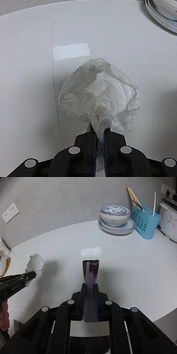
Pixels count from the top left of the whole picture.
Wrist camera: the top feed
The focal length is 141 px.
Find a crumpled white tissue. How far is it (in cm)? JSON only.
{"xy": [100, 93], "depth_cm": 11.5}
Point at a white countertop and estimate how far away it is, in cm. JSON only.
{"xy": [9, 88], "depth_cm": 22.7}
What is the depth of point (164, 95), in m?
0.26
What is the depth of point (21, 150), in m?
0.19
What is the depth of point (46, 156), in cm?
19.0
